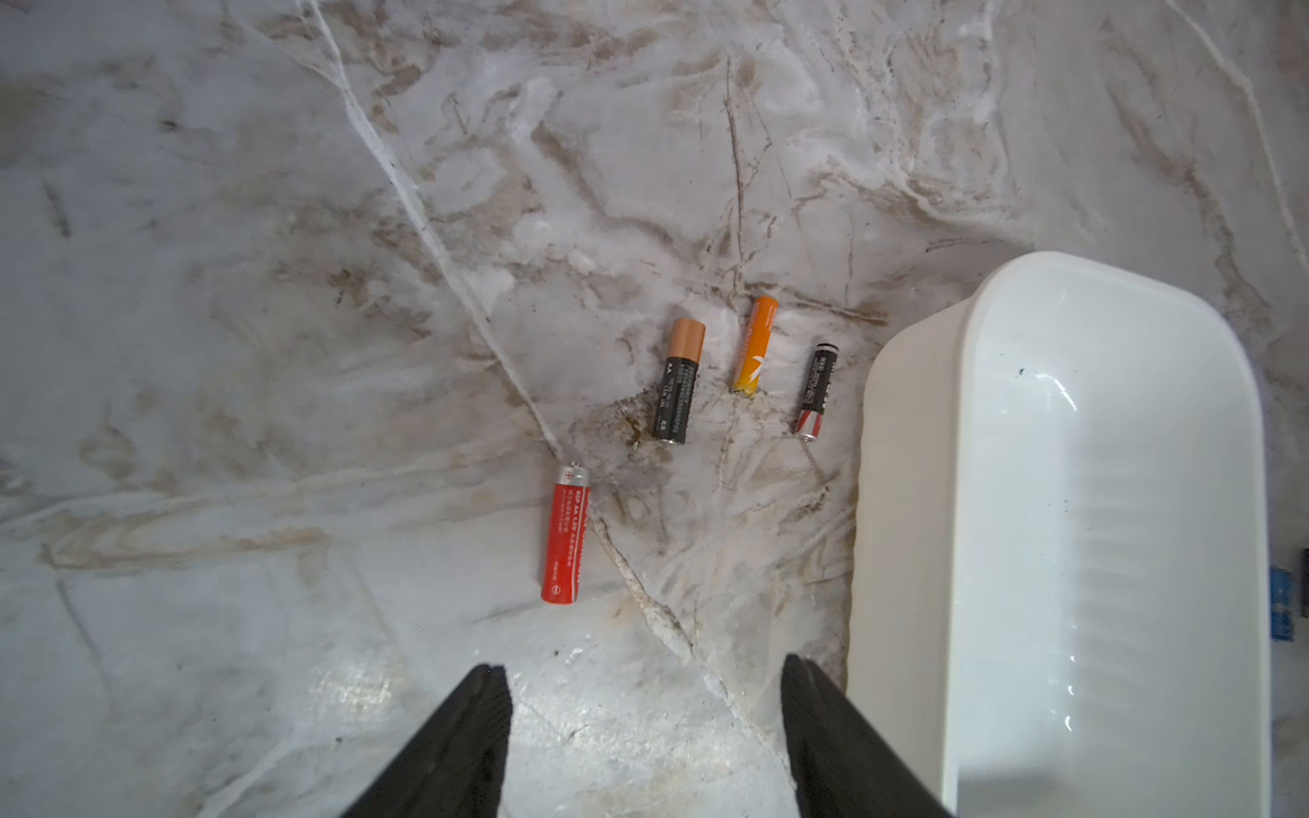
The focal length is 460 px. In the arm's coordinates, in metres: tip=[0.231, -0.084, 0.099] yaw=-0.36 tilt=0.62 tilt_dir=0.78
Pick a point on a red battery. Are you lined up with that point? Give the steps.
Red battery: pixel (575, 478)
Spot straight below the gripper: (583, 588)
Error right in the picture ≈ -0.004 m
Error up in the picture ≈ 0.038 m
Picture right, in the arm's axes = (cos(yaw), sin(yaw)) = (cos(-0.36), sin(-0.36)) = (0.936, -0.352)
Picture up, in the arm's axes = (-sin(yaw), cos(yaw)) = (0.352, 0.936)
Move = error right × picture right + error up × picture up = -0.004 × (0.936, -0.352) + 0.038 × (0.352, 0.936) = (0.010, 0.037) m
New position = tip + move = (0.231, -0.084) + (0.010, 0.037) = (0.241, -0.047) m
Length of the move = √(0.010² + 0.037²) = 0.038 m
Lined up (within 0.02 m)? 0.038 ≥ 0.02, so no
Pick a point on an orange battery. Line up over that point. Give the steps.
Orange battery: pixel (765, 305)
Spot straight below the gripper: (583, 588)
Error right in the picture ≈ 0.078 m
Error up in the picture ≈ 0.110 m
Picture right, in the arm's axes = (cos(yaw), sin(yaw)) = (cos(-0.36), sin(-0.36)) = (0.936, -0.352)
Picture up, in the arm's axes = (-sin(yaw), cos(yaw)) = (0.352, 0.936)
Move = error right × picture right + error up × picture up = 0.078 × (0.936, -0.352) + 0.110 × (0.352, 0.936) = (0.112, 0.076) m
New position = tip + move = (0.231, -0.084) + (0.112, 0.076) = (0.343, -0.008) m
Length of the move = √(0.112² + 0.076²) = 0.135 m
Lined up before moving (within 0.02 m)? 0.135 ≥ 0.02, so no
